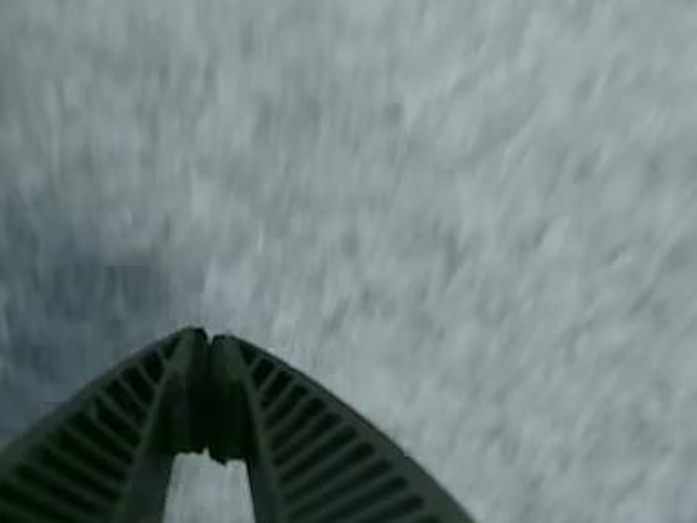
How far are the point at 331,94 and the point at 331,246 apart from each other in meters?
0.038

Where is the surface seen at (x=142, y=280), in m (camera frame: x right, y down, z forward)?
(-0.046, 0.004, 0.169)

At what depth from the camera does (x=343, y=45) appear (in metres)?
0.190

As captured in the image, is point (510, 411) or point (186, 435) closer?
point (186, 435)

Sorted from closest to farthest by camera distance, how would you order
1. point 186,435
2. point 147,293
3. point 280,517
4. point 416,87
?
point 280,517 < point 186,435 < point 147,293 < point 416,87

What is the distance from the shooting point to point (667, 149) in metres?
0.197

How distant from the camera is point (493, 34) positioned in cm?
19.7

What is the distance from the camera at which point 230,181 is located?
17.8 centimetres

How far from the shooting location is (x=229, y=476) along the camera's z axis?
0.162 metres

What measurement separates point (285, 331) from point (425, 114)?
0.063 metres

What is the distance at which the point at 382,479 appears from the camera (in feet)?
0.312

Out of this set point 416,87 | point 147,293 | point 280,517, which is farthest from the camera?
point 416,87

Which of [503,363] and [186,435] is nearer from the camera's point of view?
[186,435]

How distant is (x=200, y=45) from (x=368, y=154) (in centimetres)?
5.0

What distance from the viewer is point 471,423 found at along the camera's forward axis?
0.173m

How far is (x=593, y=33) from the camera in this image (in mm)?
202

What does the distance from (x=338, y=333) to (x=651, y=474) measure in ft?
0.241

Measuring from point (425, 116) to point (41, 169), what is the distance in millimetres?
92

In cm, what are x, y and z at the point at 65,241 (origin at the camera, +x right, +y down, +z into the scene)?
(-6.3, -0.4, 16.8)

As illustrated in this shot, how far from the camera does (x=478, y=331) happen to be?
0.178m

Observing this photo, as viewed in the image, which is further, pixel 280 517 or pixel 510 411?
pixel 510 411

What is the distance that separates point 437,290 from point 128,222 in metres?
0.072

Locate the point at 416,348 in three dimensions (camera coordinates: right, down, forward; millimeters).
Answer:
(15, 19, 175)
